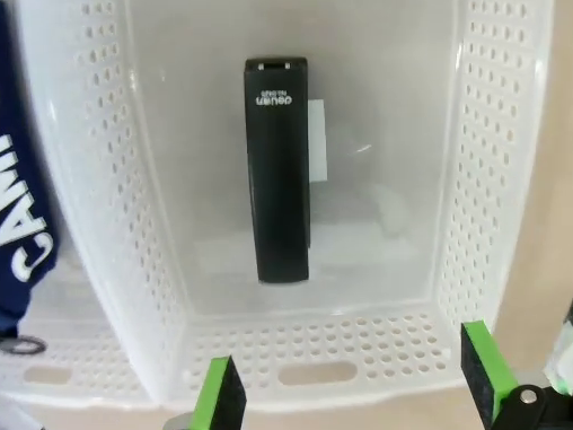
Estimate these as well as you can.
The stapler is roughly 2.9 cm across.
